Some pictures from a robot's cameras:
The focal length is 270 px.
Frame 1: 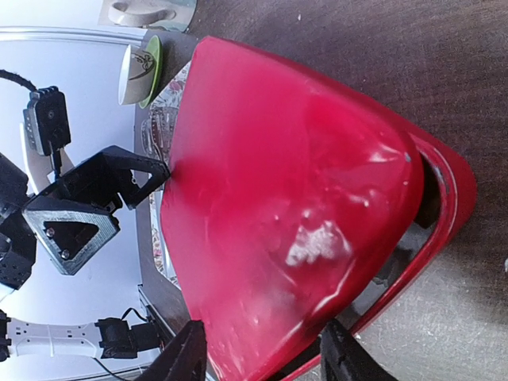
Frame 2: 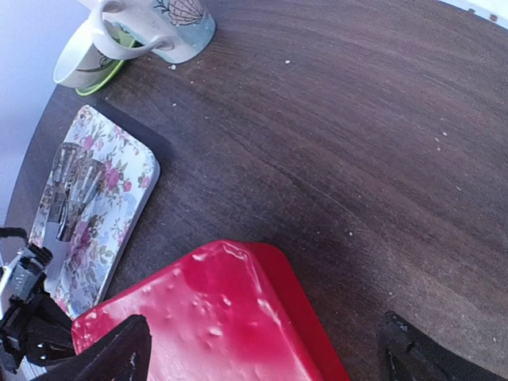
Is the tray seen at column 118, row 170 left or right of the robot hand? From what I can see, left.
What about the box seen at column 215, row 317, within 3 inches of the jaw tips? Yes
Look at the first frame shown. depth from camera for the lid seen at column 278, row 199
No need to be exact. Its depth is about 4 inches.
